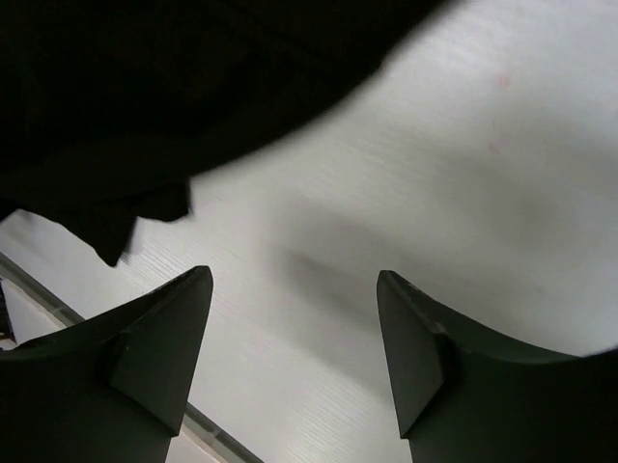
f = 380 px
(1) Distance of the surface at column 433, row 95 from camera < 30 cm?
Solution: yes
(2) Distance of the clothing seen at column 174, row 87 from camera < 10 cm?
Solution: no
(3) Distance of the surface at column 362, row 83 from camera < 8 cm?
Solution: no
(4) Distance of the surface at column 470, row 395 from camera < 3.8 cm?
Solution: no
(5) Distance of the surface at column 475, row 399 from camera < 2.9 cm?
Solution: no
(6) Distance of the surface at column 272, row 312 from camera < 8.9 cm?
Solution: no
